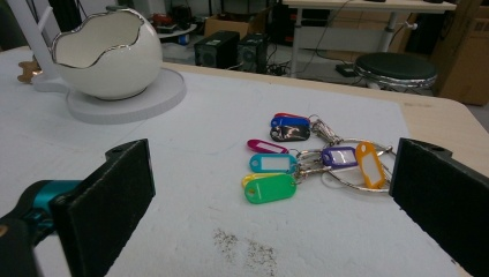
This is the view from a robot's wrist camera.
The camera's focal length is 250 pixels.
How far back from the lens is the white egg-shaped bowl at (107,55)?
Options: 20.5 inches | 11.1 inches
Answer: 11.1 inches
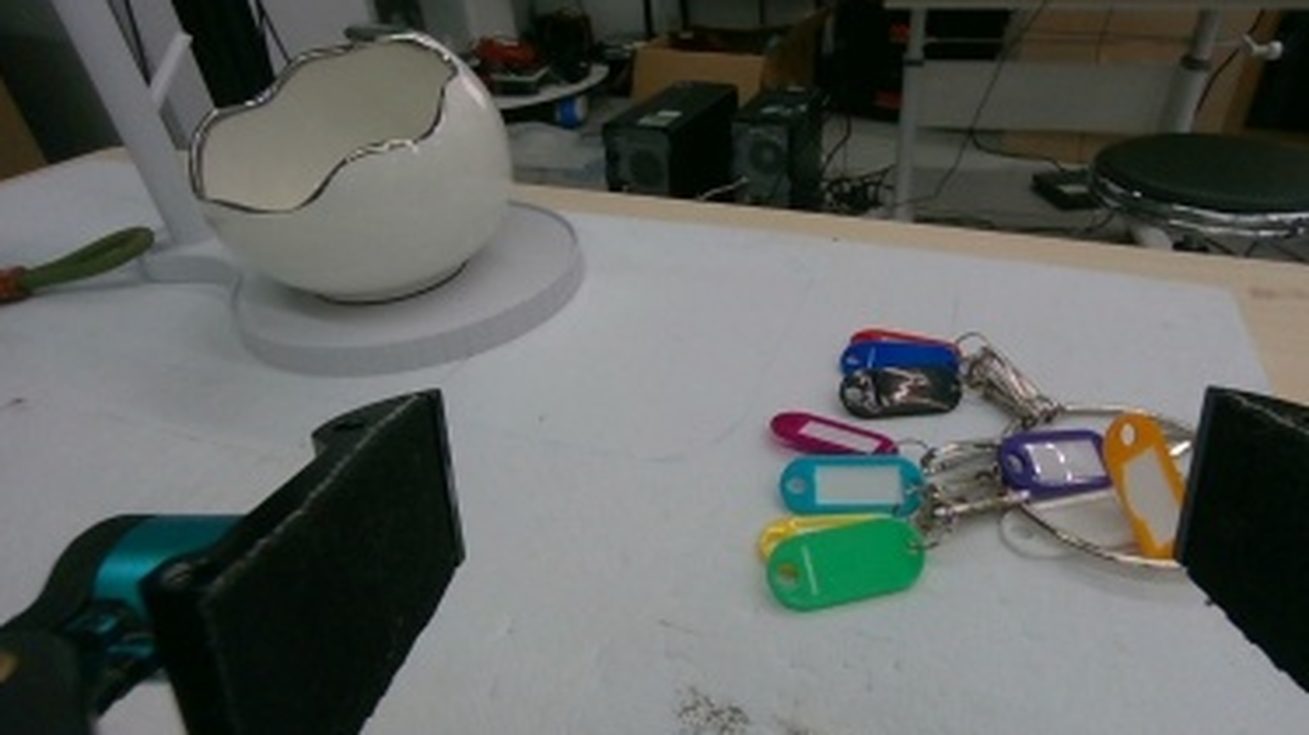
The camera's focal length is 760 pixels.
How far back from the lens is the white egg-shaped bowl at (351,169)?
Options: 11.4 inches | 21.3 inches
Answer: 11.4 inches
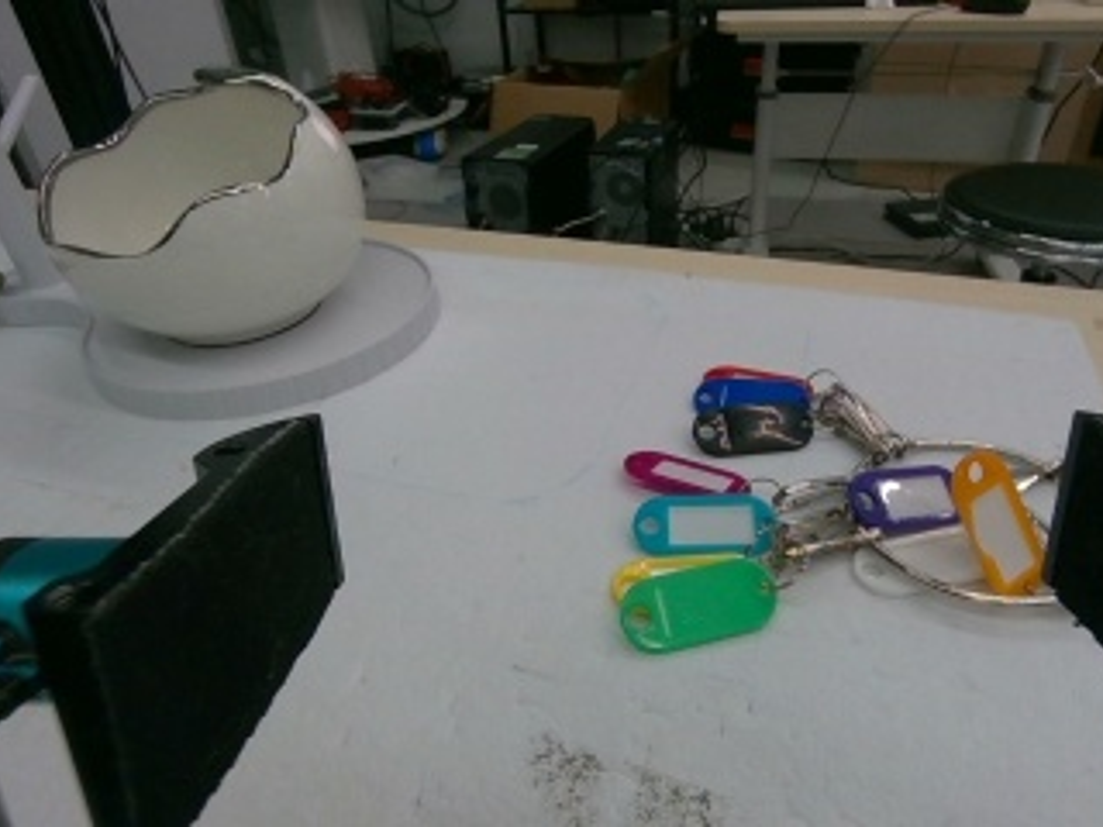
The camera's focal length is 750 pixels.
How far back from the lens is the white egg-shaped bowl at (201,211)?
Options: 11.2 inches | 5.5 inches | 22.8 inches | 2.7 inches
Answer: 11.2 inches
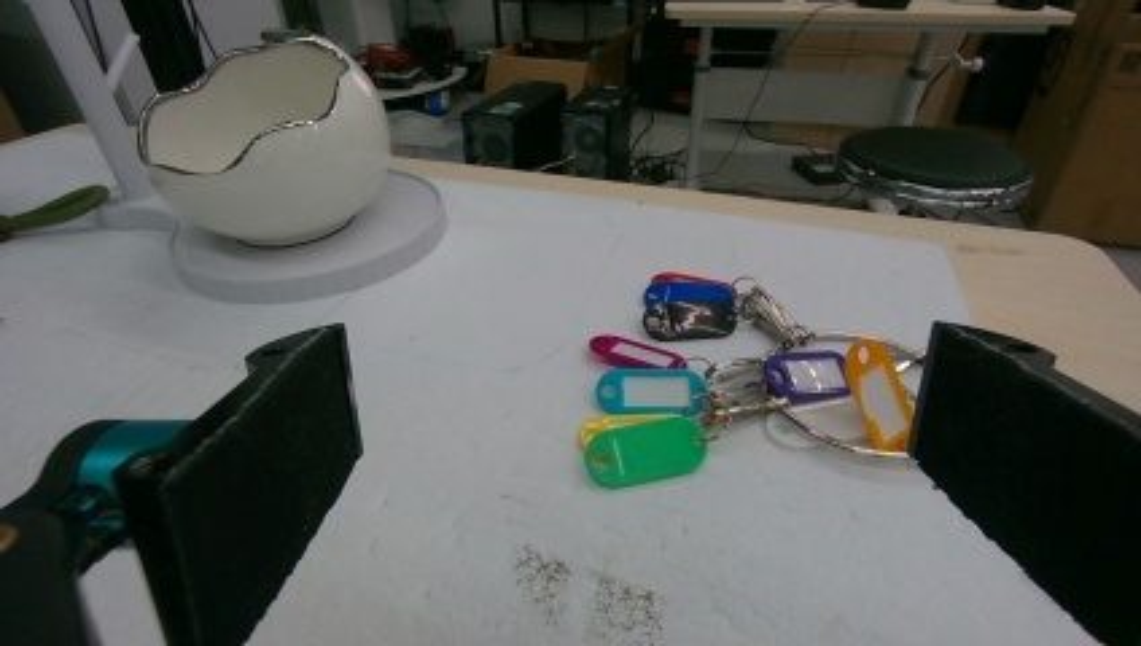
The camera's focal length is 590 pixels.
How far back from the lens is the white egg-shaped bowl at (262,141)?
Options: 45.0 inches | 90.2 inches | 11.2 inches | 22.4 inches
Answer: 11.2 inches
